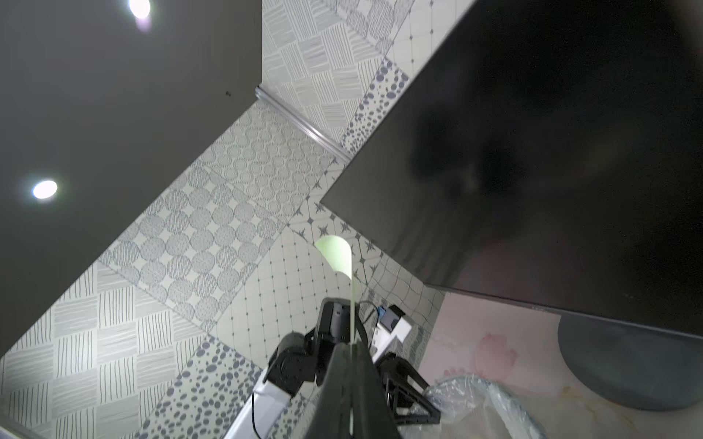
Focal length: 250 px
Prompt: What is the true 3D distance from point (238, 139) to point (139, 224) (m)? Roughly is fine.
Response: about 0.36 meters

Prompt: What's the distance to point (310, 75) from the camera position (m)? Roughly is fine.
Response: about 0.73 meters

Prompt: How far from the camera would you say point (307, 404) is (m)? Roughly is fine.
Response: about 0.72 meters

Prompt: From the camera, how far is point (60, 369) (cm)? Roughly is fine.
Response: about 56 centimeters

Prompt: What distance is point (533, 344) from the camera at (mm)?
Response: about 529 millimeters

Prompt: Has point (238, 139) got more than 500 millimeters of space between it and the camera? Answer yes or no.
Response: yes

